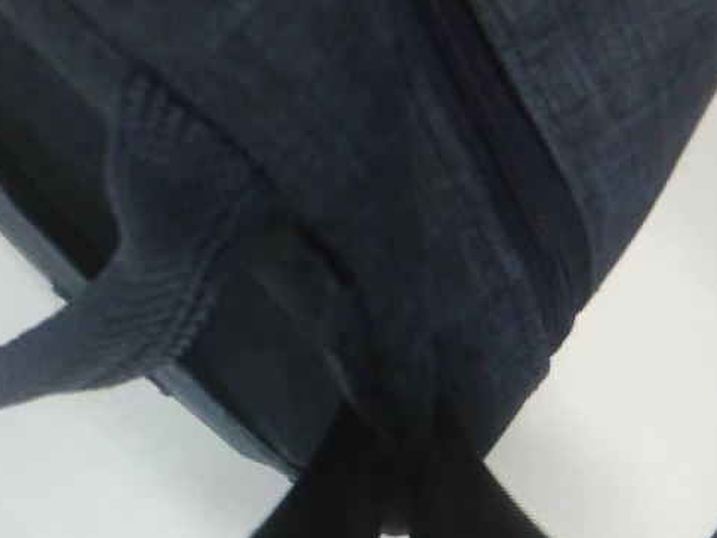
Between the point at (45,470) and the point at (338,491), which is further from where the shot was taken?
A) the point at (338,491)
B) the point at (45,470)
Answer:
B
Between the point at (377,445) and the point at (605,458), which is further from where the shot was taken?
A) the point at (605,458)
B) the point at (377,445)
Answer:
A
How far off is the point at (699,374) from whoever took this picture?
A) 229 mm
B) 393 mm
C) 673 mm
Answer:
A
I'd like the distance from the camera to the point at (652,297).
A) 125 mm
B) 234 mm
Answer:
B
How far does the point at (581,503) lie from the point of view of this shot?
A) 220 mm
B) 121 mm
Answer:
A
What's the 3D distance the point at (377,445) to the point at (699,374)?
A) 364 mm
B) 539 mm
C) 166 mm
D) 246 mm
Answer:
C
